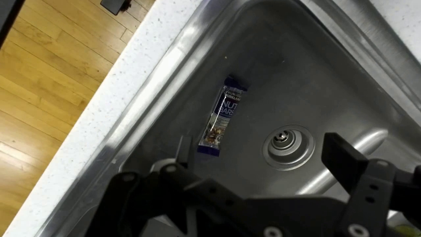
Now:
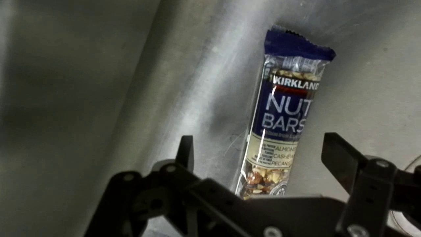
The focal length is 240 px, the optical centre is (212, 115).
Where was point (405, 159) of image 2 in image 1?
[268, 131]
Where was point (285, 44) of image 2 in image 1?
[231, 83]
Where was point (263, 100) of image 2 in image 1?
[220, 101]
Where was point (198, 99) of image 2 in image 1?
[195, 96]
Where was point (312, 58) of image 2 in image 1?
[240, 89]
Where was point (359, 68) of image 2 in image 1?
[256, 95]
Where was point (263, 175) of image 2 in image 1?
[215, 130]
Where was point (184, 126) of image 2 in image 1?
[187, 106]
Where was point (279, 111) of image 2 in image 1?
[225, 106]
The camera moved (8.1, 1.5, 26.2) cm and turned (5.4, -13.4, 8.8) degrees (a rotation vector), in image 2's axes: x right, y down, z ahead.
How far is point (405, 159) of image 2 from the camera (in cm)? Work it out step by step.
Match in image 1: (268, 131)
Lens distortion: small
With the camera's turn undone = (268, 131) rotated by (-5.4, 13.4, -8.8) degrees = (336, 142)
Parallax in x = 336 − 405 = -69 px
Pixels from centre = 336 − 212 = 124 px
Depth = (focal length × move right − pixels from centre × move ahead) / parallax = (240 × 8.1 − 124 × 26.2) / (-69) = (1944 − 3248.8) / (-69) = -1304.8 / (-69) = 18.9 cm
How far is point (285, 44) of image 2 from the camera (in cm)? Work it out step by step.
Match in image 1: (231, 83)
Lens distortion: small
With the camera's turn undone = (231, 83) rotated by (-5.4, 13.4, -8.8) degrees = (285, 98)
Parallax in y = 98 − 44 = 54 px
Pixels from centre = 98 − 115 = -17 px
Depth = (focal length × move down − pixels from centre × move ahead) / parallax = (240 × 1.5 − (-17) × 26.2) / 54 = (360 − (-445.4)) / 54 = 805.4 / 54 = 14.9 cm
